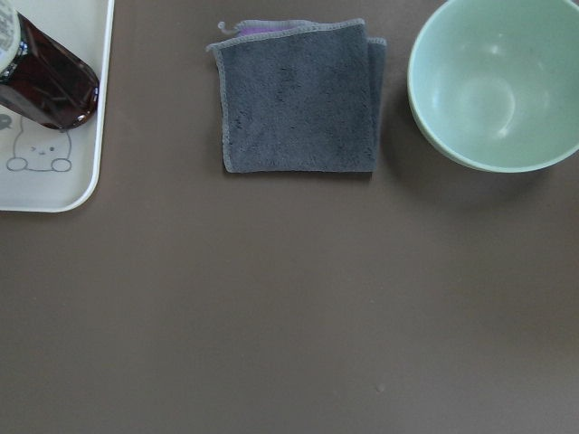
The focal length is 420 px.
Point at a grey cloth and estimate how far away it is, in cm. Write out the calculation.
Position in the image: (298, 100)
Endpoints: (220, 96), (379, 96)
Size in pixels = 379 - 220 = 159 px
Real size ≈ 13.2 cm
Distance from the camera = focal length * real size / size in pixels = 420 * 13.2 / 159 = 34.9 cm
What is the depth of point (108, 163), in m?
0.357
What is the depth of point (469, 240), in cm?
32.8
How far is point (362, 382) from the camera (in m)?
0.325
